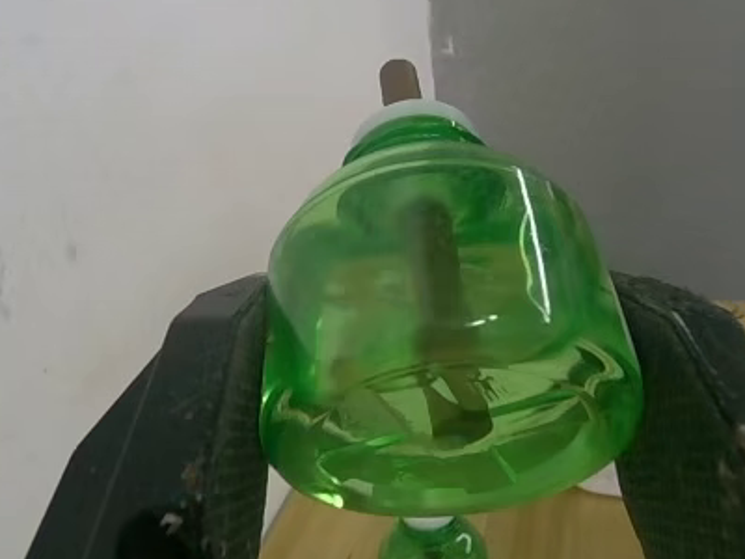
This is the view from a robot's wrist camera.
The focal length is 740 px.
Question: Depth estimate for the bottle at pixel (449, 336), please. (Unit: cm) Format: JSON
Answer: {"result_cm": 7.5}

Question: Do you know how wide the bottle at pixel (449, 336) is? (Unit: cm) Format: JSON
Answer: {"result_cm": 3.9}

